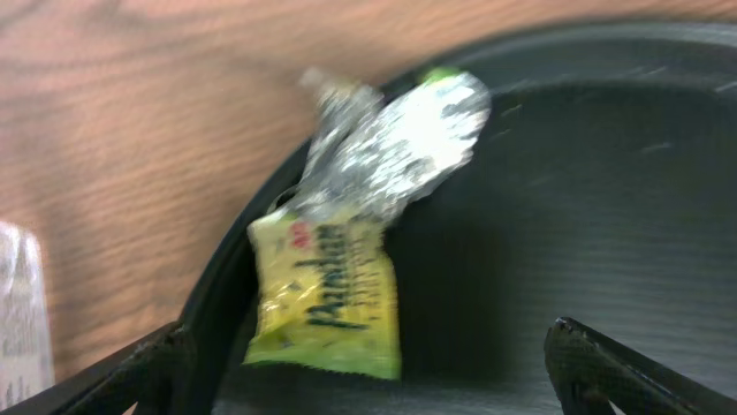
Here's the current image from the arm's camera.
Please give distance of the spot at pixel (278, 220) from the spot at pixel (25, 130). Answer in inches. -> I get 6.7 in.
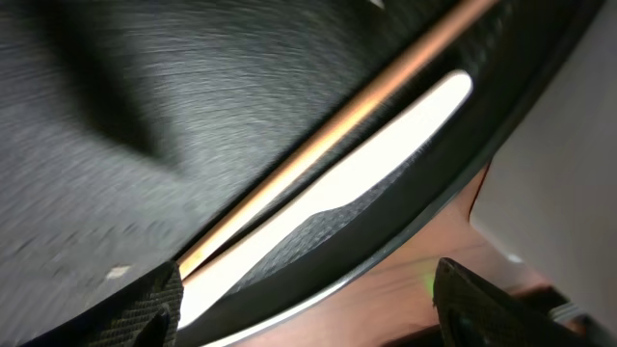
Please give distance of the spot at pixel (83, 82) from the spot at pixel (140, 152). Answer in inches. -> I get 1.0 in.
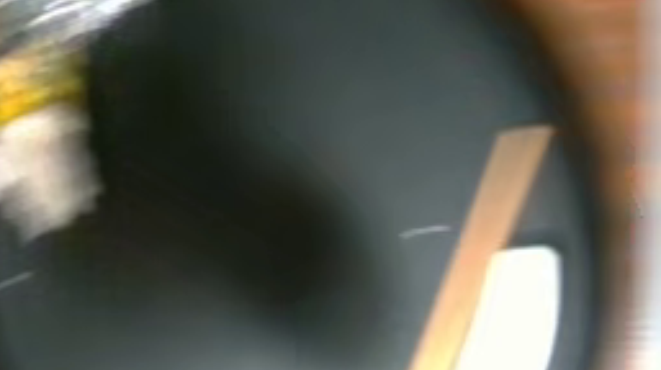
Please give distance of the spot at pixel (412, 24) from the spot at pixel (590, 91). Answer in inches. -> I get 3.0 in.
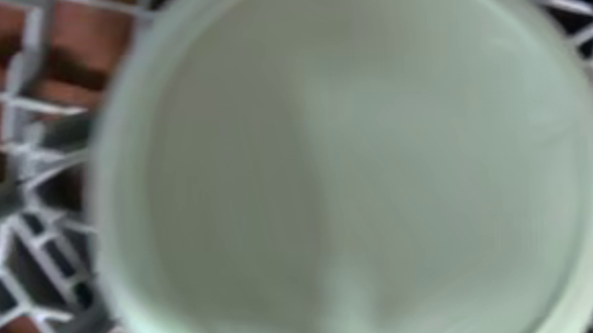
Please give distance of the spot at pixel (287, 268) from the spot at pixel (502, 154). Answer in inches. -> I get 1.8 in.
